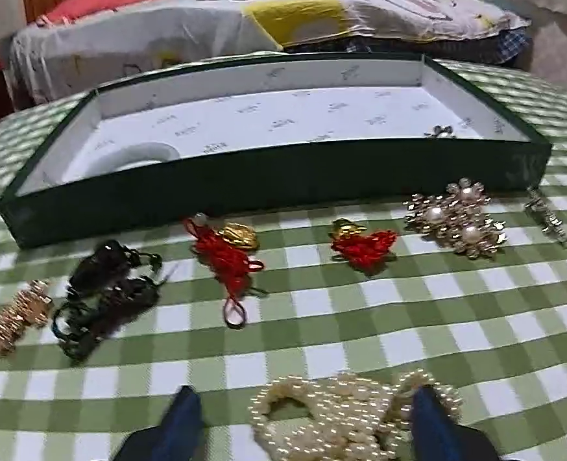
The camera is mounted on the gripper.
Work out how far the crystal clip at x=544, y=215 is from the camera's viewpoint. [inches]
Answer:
7.6in
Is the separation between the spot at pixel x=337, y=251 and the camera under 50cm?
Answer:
yes
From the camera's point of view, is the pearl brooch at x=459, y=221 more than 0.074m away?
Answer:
yes
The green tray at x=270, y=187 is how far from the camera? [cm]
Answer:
20.6cm
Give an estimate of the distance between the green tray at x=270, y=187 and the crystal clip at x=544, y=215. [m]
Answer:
0.154m
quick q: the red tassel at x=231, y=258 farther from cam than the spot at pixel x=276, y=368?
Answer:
yes
